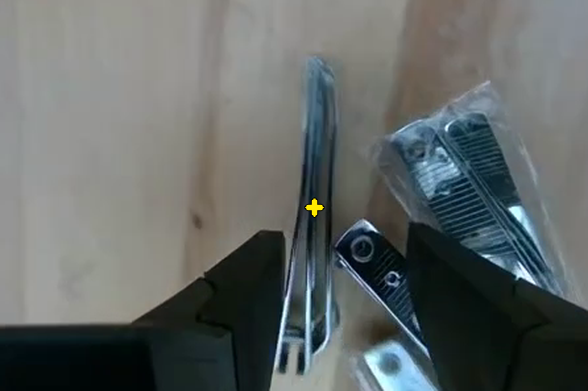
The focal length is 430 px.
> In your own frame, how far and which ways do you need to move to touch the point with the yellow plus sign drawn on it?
Left 0.8 cm, up 0.8 cm, forward 0.2 cm.
